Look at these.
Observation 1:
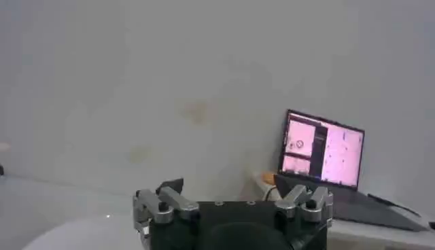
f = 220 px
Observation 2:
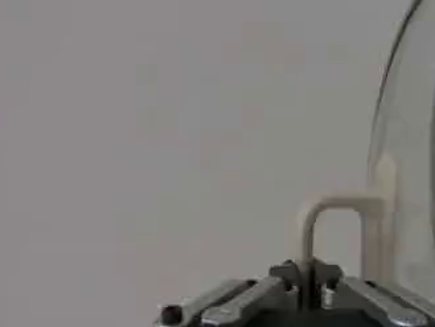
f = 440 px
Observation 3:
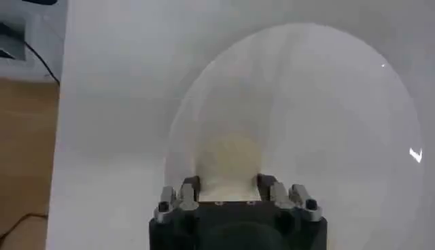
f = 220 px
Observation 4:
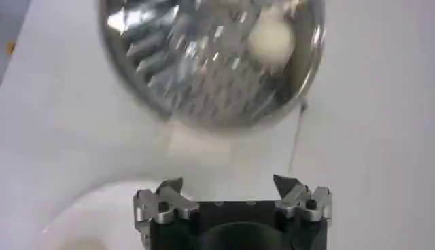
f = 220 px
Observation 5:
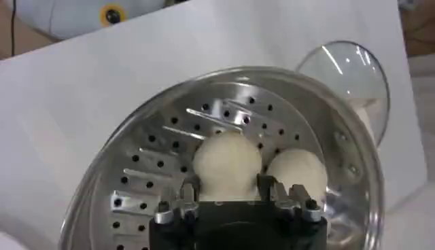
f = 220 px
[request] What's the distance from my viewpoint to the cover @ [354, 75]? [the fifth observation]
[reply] 49.1 cm
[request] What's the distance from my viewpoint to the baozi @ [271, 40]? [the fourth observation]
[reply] 32.5 cm
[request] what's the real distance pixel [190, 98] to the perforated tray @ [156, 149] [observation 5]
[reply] 6.1 cm
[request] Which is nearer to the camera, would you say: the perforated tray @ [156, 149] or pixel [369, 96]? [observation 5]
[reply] The perforated tray @ [156, 149]
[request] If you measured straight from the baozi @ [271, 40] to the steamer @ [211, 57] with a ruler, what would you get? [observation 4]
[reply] 9.2 cm
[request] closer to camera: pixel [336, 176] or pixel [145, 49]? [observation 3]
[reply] Pixel [145, 49]
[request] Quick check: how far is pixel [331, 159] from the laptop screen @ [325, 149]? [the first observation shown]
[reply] 4.6 cm
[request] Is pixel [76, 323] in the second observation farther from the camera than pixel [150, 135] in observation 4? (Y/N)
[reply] Y
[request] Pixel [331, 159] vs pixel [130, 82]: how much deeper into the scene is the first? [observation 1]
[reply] 14.4 cm
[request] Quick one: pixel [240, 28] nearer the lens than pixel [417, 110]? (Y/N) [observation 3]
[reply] Y
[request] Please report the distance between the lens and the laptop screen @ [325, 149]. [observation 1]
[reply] 81.8 cm
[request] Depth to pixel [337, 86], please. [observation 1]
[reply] 83.3 cm
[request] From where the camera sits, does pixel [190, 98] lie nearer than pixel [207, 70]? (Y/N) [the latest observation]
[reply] Y
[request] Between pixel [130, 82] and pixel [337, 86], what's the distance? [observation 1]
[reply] 74.0 cm
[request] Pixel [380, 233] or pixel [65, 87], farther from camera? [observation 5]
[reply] Pixel [65, 87]
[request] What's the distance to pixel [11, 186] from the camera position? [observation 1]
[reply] 60.0 cm
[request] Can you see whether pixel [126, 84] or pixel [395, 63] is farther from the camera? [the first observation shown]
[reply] Pixel [395, 63]
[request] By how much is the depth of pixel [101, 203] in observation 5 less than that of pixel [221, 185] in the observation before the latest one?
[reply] 28.3 cm
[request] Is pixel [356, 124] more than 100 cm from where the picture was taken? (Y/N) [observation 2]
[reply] N
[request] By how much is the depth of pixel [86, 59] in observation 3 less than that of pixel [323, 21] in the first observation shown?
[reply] 56.5 cm
